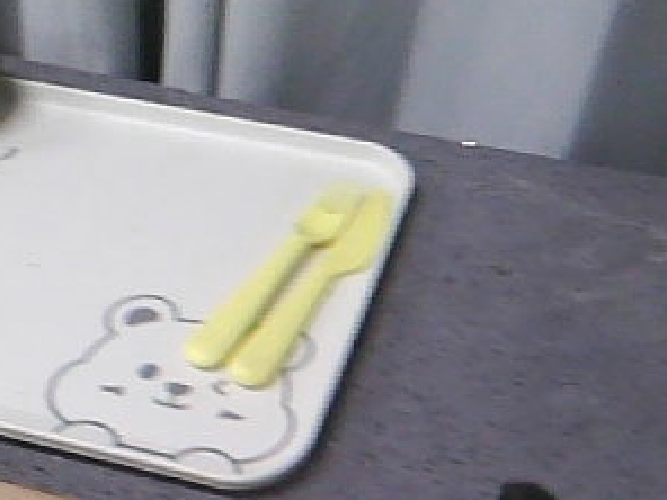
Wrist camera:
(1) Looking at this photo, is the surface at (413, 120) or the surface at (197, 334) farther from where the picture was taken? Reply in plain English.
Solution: I think the surface at (413, 120).
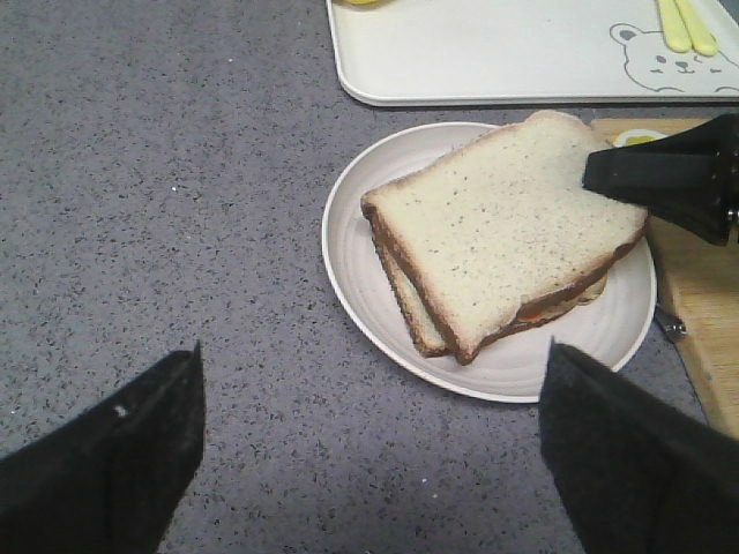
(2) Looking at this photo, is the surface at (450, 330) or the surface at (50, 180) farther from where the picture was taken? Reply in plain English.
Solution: I think the surface at (50, 180).
